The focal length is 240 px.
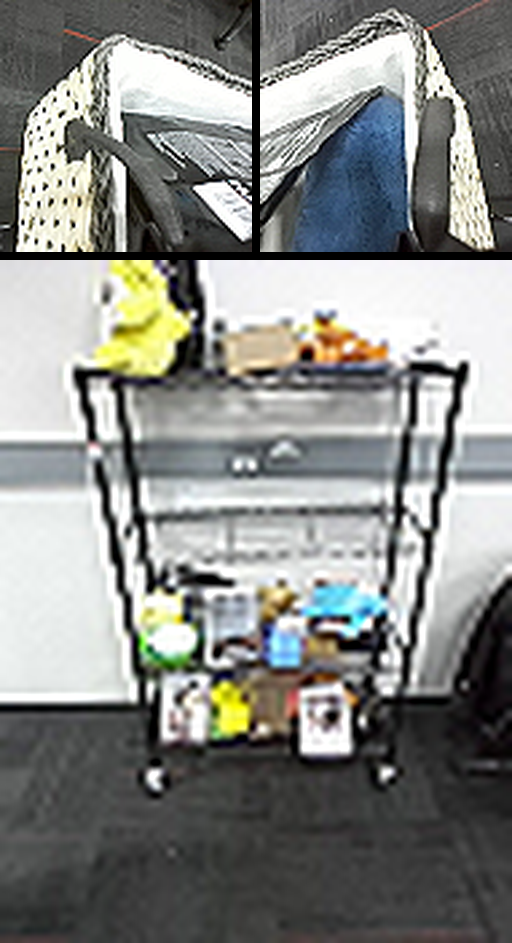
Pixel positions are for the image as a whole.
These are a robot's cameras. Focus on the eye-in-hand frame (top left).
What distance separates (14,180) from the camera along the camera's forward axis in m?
0.710

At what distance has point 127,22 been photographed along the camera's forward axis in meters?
1.037

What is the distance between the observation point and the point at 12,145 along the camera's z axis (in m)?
0.717

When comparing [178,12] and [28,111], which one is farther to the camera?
[178,12]

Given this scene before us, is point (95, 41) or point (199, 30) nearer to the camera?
point (95, 41)

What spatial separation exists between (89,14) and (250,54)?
113.2 centimetres

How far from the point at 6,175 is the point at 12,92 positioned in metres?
0.257

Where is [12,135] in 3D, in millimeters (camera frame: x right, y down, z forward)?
(-350, 29, 721)

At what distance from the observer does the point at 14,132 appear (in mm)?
727

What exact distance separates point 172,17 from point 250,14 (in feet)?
1.534

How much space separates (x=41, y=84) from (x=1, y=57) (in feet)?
0.467

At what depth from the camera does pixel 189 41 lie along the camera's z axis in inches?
48.94

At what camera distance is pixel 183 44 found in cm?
121.9

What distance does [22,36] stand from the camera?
2.552 feet

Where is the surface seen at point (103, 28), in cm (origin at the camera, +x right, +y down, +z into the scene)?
(-9.1, -39.0, 96.4)

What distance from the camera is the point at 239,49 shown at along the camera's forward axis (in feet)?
4.948

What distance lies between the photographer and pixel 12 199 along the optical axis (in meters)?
0.699

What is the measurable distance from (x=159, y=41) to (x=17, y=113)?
718 millimetres

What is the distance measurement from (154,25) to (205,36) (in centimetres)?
35.9

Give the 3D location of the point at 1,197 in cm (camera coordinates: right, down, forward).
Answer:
(-36.7, 20.9, 68.4)

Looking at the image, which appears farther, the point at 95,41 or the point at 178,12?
the point at 178,12
